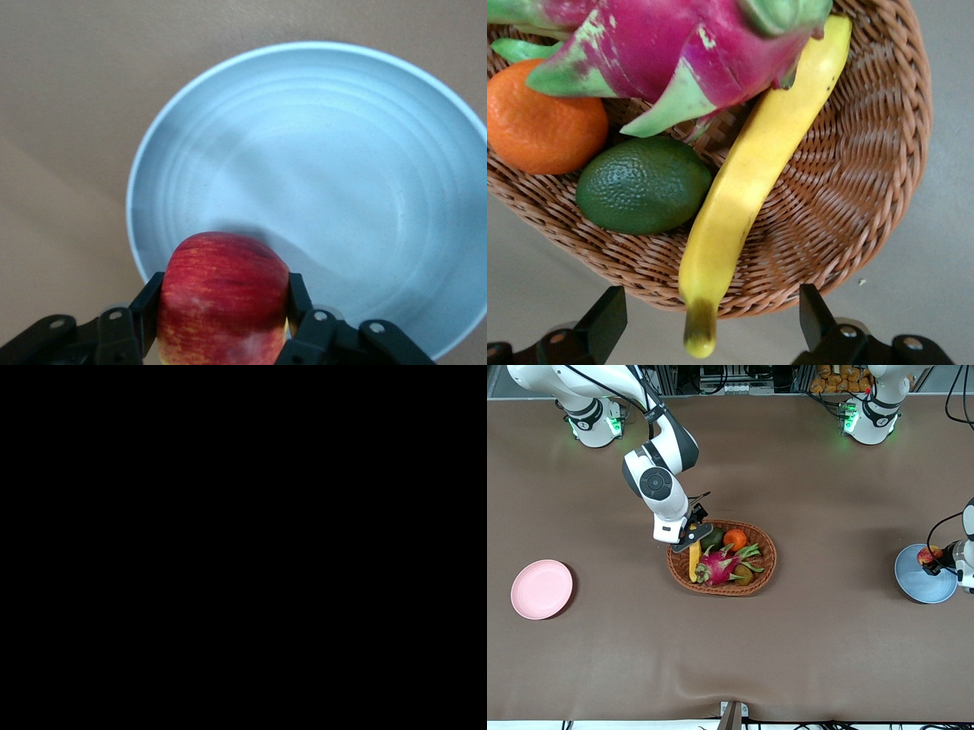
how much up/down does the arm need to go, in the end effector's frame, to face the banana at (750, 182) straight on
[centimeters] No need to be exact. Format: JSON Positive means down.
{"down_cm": -6}
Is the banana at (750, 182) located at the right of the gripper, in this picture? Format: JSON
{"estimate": true}
